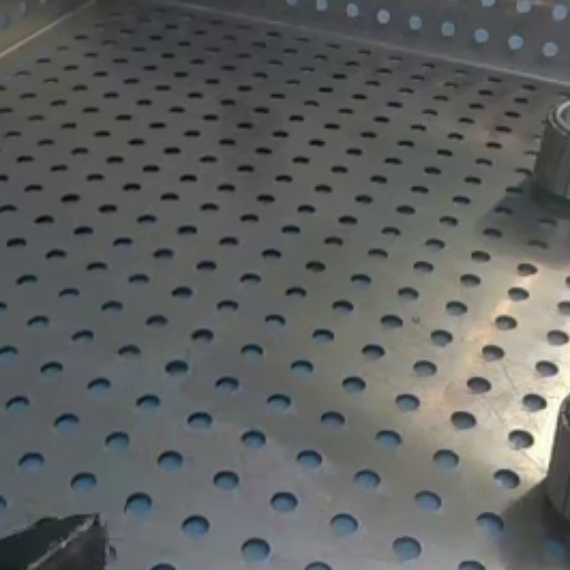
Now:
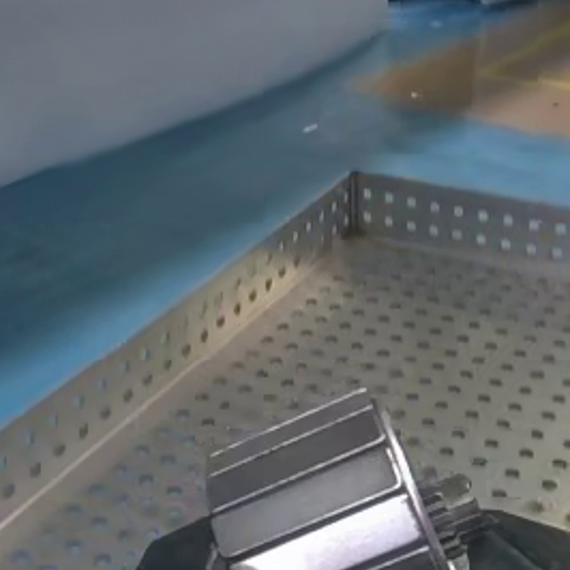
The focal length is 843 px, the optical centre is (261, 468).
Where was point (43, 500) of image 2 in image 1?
out of view
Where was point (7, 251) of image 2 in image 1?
out of view
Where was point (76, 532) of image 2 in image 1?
out of view
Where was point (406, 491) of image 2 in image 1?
moved
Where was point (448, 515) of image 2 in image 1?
on the gripper
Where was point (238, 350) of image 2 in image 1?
out of view
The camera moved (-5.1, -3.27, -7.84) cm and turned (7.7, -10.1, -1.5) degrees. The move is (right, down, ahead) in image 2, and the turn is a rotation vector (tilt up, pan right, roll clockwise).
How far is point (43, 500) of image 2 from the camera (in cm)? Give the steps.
Same point in image 1: out of view, so can't triangulate
Depth by eye ≈ 35.1 cm
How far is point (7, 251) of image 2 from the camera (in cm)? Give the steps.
Same point in image 1: out of view, so can't triangulate
Depth by eye ≈ 54.1 cm
